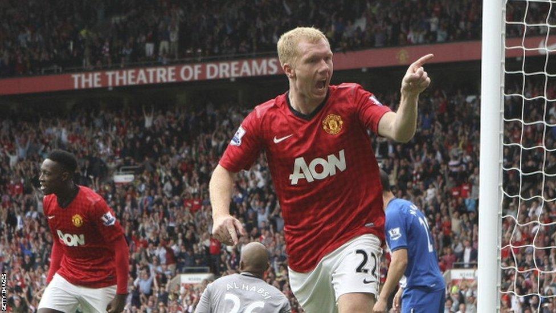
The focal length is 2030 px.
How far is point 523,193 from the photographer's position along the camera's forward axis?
43.0 m

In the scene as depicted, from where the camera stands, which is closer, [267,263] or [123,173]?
[267,263]

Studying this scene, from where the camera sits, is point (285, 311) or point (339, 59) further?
point (339, 59)

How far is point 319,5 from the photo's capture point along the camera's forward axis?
194ft

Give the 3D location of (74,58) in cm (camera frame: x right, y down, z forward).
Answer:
(-659, -318, 6594)

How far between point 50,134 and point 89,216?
48.1 meters

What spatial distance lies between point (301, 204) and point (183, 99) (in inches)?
2133

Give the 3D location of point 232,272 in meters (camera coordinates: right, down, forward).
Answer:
(-0.95, 2.40, 41.91)

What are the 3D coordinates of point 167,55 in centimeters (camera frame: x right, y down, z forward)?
(-339, -310, 6241)

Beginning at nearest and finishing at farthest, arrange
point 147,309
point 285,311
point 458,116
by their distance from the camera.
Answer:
point 285,311, point 147,309, point 458,116

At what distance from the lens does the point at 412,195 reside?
44531mm

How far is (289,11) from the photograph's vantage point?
198 feet

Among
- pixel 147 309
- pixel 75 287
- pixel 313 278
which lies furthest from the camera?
pixel 147 309

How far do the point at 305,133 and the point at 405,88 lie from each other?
5.46 ft

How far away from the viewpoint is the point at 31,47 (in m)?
67.9

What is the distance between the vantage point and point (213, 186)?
1125cm

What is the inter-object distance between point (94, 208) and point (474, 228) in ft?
76.8

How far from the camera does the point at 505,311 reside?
27109 mm

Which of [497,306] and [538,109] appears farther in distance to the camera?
[538,109]

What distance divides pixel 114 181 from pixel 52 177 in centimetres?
4105

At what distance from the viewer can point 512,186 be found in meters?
42.2

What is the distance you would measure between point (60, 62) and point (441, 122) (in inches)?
765

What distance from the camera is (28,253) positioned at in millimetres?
51719
